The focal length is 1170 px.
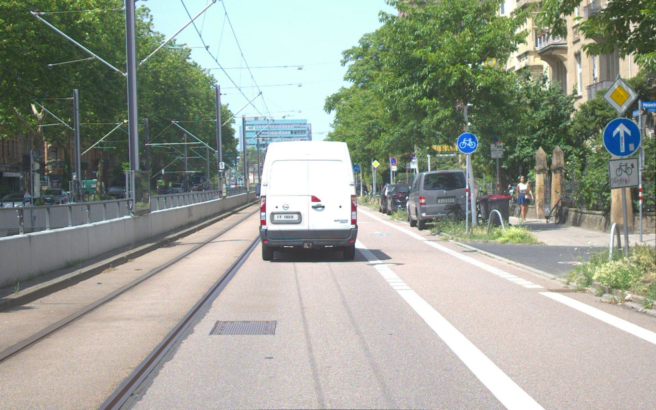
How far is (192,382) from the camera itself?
362 inches

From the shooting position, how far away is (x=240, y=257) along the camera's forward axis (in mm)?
25635

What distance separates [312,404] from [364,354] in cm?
249

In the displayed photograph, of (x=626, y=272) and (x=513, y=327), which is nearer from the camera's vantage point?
(x=513, y=327)

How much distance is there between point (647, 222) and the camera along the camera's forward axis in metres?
31.4

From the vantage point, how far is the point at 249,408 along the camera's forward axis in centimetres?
820

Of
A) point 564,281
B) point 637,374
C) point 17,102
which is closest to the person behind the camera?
point 637,374

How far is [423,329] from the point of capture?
1264 cm

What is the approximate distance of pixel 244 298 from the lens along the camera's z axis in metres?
16.2

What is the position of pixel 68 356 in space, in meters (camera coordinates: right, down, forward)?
(-2.35, 1.41, 10.70)

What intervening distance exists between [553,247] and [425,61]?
343 inches

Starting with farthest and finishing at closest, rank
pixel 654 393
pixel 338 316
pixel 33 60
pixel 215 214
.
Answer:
pixel 33 60, pixel 215 214, pixel 338 316, pixel 654 393

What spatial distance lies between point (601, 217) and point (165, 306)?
22.0m

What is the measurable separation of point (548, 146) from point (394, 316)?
34946 millimetres

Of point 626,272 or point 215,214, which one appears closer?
point 626,272

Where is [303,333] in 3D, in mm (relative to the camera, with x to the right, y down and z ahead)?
(-232, 1381, 12240)

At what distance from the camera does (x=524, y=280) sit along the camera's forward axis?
1915 cm

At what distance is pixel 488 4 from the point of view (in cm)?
3413

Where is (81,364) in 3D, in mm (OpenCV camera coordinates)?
(-2102, 1397, 10051)

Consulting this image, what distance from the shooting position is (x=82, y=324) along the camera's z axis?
13.3m

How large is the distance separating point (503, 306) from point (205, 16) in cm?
1860

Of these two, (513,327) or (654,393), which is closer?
(654,393)

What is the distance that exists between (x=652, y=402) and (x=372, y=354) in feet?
9.84
